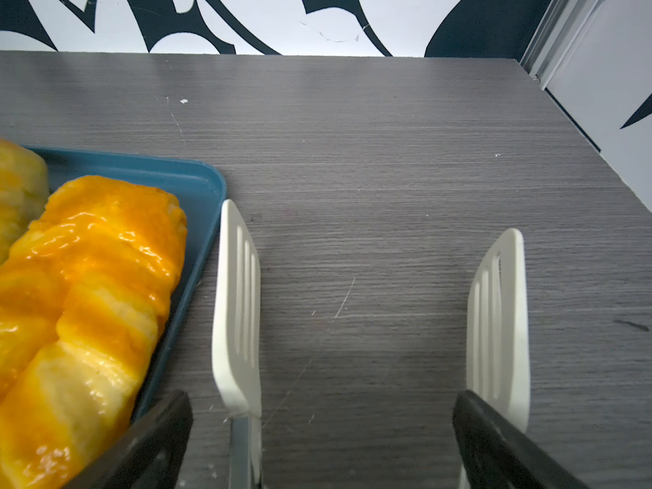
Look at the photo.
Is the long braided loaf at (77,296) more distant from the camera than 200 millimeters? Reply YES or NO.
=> NO
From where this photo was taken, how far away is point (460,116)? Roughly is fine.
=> around 289 millimeters
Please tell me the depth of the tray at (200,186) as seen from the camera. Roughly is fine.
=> around 208 millimeters
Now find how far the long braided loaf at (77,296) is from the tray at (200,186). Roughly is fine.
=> around 110 millimeters
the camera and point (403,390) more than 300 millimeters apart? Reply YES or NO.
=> NO
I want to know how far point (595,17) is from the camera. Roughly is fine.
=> around 317 millimeters
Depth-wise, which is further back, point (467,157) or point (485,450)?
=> point (467,157)
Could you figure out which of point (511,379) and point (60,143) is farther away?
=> point (60,143)
